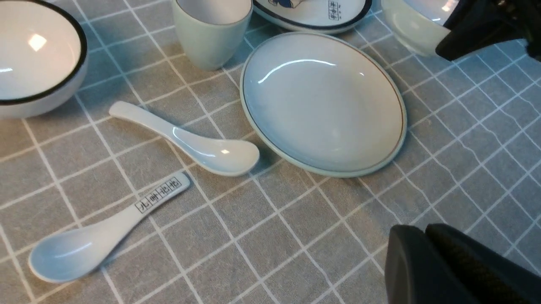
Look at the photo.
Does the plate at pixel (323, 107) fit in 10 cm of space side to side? No.
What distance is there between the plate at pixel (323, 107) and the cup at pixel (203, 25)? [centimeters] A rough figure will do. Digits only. 15
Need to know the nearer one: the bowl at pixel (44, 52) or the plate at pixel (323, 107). bowl
